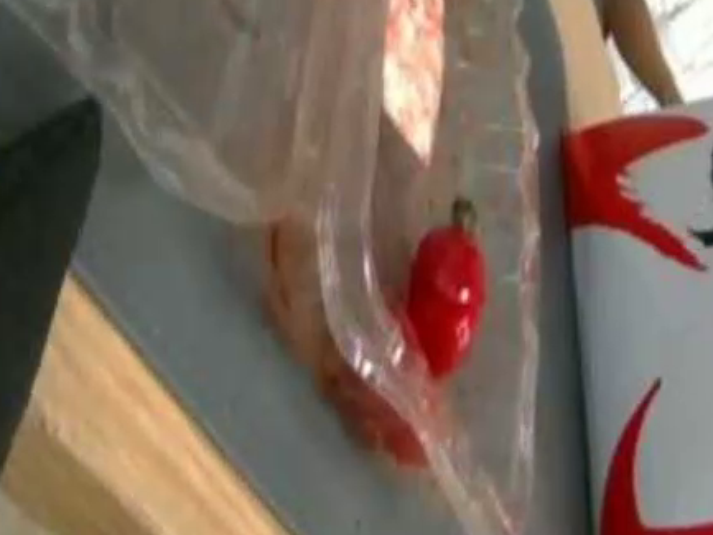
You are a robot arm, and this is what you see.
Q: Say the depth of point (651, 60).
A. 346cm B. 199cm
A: B
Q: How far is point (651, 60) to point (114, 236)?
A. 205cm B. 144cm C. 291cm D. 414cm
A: A
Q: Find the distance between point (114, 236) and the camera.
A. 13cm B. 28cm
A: A
